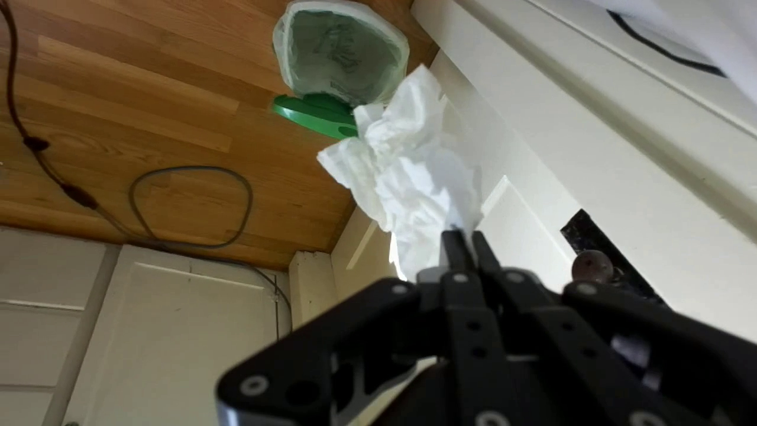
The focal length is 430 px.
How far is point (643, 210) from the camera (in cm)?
44.7
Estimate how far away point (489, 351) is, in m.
0.089
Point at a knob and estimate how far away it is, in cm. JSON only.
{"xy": [591, 267], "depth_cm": 56.3}
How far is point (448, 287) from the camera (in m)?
0.121
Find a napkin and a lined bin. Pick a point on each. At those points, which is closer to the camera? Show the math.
Napkin: at (408, 160), depth ≈ 17.5 cm
Lined bin: at (355, 65), depth ≈ 110.5 cm
Compare the depths: 17.5 < 110.5
Answer: napkin
